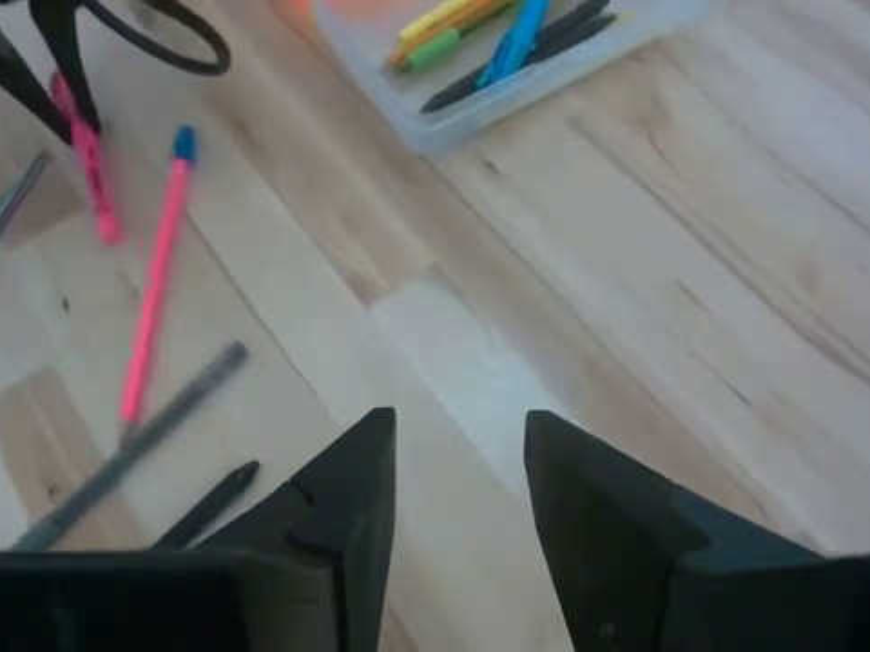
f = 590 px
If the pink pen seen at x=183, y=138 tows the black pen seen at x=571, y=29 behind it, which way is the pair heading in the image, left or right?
left
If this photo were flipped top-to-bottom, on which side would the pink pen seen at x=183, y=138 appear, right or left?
left
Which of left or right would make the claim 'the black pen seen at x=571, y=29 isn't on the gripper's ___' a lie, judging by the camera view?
right
